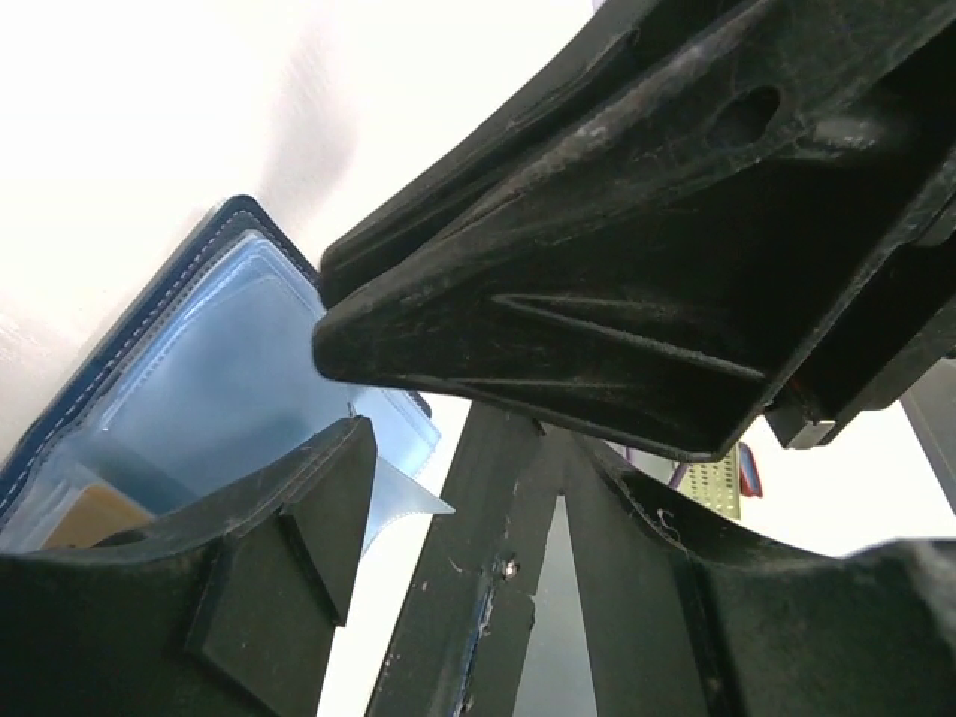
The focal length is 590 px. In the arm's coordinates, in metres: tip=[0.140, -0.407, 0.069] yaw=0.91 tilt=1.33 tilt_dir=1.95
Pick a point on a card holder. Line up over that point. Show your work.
Card holder: at (203, 387)
Where the gripper would land: (466, 427)
Error right in the image ≈ -0.035 m
Error up in the image ≈ 0.009 m
Image right, in the arm's axes = (cos(yaw), sin(yaw)) = (cos(0.91), sin(0.91)) = (0.614, 0.790)
Image up, in the arm's axes = (-sin(yaw), cos(yaw)) = (-0.790, 0.614)
Move = error right * image right + error up * image up = -0.035 * (0.614, 0.790) + 0.009 * (-0.790, 0.614) = (-0.029, -0.022) m
New position = tip + move = (0.140, -0.407) + (-0.029, -0.022) = (0.111, -0.429) m
Length of the move = sqrt((-0.029)^2 + (-0.022)^2) = 0.036 m
Already lined up (within 0.02 m)? 0.036 >= 0.02, so no
